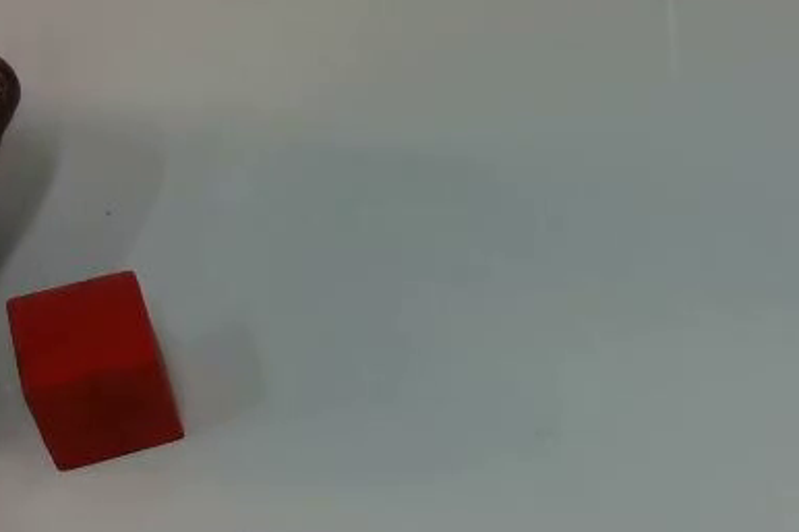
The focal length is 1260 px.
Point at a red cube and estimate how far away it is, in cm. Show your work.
Location: (94, 369)
Edges: (67, 284), (116, 456)
Span in the image = sqrt((116 - 67)^2 + (456 - 284)^2) = 179 px
Physical span ≈ 6.7 cm
Distance from the camera = focal length * physical span / span in the image = 1260 * 6.7 / 179 = 47.2 cm
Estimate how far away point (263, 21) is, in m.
0.678
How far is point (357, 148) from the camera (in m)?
0.610
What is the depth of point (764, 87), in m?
0.635
